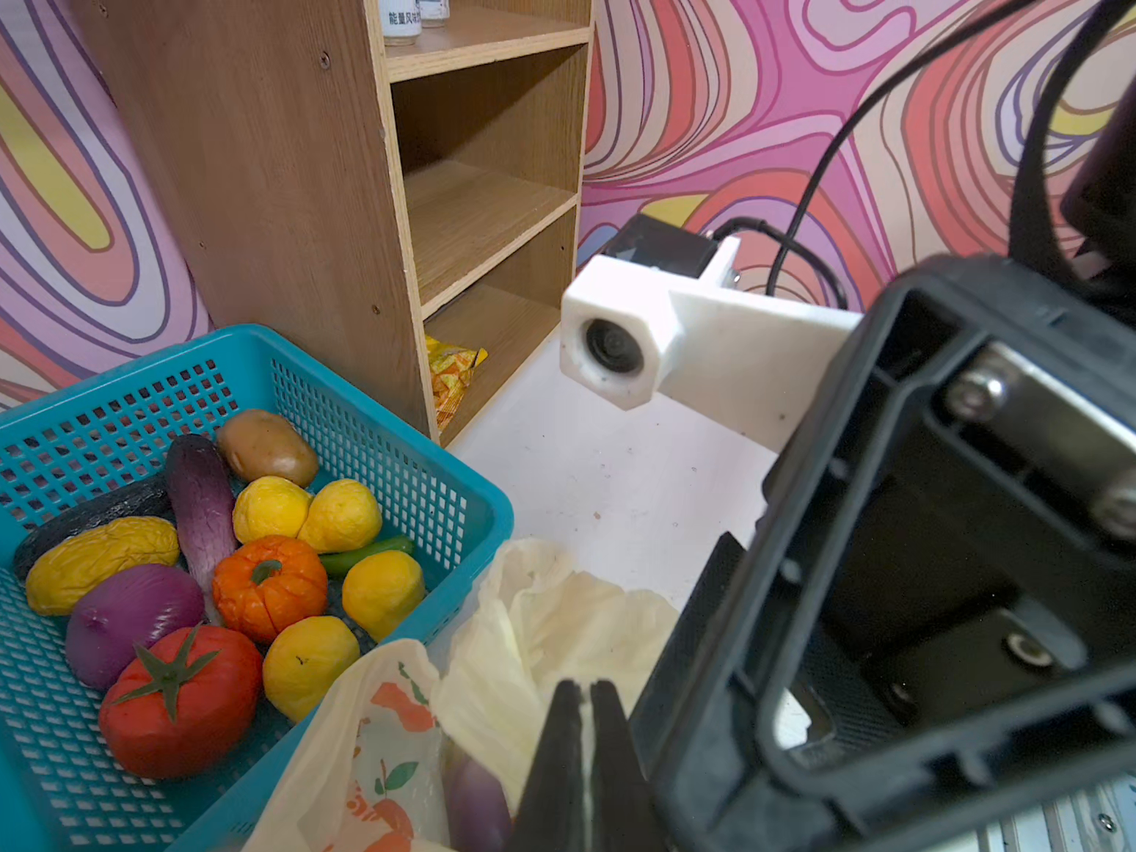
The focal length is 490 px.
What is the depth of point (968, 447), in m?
0.073
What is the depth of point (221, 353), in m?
0.452
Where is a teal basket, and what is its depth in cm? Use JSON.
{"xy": [72, 817], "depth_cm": 22.5}
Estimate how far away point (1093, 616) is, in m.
0.067
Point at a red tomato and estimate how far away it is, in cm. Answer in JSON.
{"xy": [160, 747], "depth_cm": 27.0}
